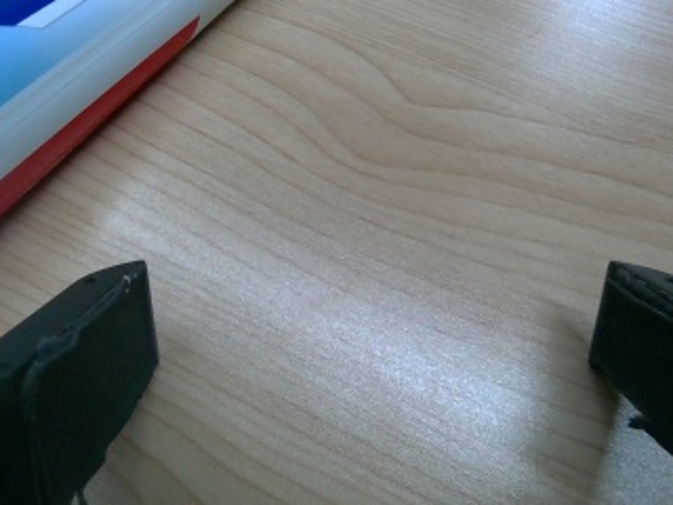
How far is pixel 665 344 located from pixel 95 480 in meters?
0.102

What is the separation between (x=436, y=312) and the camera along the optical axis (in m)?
0.103

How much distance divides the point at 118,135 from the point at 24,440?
93mm

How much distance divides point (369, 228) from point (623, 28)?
0.111m

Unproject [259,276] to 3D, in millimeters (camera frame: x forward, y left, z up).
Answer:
(107, 18, -6)

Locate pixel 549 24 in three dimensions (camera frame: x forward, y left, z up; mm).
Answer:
(146, -68, 73)

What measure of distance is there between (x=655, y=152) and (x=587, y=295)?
0.050 metres

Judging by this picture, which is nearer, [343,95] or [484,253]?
[484,253]

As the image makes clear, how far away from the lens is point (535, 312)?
0.103 m

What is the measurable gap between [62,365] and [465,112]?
11.5 centimetres

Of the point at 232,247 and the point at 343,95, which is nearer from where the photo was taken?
the point at 232,247

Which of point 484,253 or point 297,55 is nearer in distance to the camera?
point 484,253

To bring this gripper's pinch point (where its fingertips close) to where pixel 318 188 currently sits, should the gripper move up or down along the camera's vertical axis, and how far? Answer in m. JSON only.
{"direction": "up", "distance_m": 0.023}

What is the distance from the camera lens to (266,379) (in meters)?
0.097

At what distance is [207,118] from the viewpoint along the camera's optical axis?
128 millimetres

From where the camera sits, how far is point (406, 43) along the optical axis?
0.142m

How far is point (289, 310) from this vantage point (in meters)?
0.103

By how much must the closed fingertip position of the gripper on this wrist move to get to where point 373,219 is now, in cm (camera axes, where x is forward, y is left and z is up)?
(0.1, -0.2, 1.4)

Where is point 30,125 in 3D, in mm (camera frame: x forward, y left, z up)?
(101, 69, 29)

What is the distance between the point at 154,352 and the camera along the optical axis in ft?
0.304

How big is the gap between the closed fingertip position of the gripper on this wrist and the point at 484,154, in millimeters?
47

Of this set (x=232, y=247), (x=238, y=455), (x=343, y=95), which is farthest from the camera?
(x=343, y=95)

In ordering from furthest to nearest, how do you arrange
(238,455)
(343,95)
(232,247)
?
(343,95)
(232,247)
(238,455)

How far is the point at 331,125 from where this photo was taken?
12.7cm

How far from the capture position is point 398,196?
4.60 inches

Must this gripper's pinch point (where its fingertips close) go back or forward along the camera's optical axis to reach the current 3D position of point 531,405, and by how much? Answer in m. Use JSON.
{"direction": "back", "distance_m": 0.018}

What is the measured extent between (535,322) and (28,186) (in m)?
0.123
